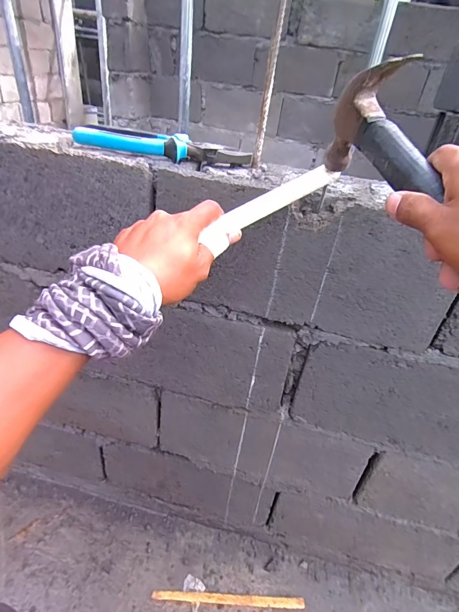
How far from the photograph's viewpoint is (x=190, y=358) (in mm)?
605

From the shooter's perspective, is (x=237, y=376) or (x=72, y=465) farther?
(x=72, y=465)

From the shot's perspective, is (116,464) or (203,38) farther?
(203,38)

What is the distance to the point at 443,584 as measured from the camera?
824mm

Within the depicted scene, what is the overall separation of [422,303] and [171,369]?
1.340 feet

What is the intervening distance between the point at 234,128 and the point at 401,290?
1823mm

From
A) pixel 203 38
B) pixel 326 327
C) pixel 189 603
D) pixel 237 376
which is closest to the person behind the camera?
pixel 326 327

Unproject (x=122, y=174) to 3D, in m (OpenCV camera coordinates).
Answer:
(-0.137, -0.169, 0.459)

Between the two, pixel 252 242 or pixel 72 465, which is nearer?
pixel 252 242

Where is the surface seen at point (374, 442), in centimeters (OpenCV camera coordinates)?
(25.3, 23.9, 62.3)

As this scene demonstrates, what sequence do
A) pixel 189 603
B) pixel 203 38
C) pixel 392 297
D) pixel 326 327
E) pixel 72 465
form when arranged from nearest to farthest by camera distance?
pixel 392 297
pixel 326 327
pixel 189 603
pixel 72 465
pixel 203 38

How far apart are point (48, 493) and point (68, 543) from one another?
144 millimetres

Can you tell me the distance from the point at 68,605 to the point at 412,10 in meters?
2.378

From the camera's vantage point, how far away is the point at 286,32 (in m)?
1.700

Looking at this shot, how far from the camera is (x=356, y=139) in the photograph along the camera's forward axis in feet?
1.075

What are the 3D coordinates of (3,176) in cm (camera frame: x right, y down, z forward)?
(-31.6, -18.1, 50.1)

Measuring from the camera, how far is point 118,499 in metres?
0.949

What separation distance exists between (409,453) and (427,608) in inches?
20.08

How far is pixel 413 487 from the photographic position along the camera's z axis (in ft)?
2.181

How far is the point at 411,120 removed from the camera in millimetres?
1729

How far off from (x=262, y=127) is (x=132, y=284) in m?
0.304

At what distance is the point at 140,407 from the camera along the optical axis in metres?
0.711

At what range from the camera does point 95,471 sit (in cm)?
88.7
